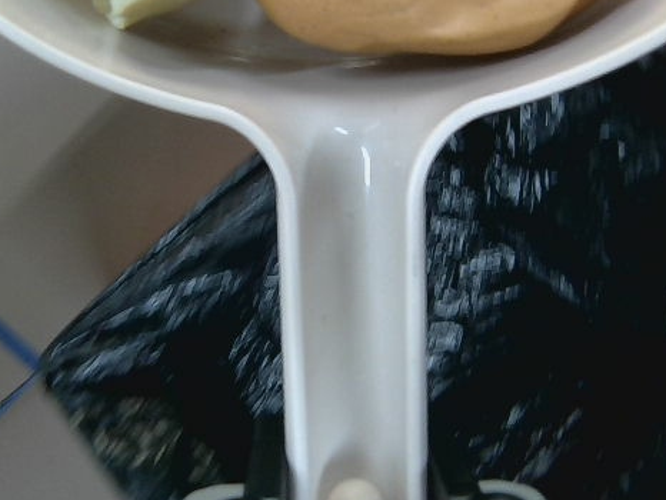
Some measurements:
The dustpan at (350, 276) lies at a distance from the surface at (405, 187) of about 2.3 centimetres.
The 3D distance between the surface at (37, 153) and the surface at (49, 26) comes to 29.7 centimetres.
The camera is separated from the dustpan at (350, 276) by 13.8 centimetres.
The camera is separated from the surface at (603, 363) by 34.6 centimetres.
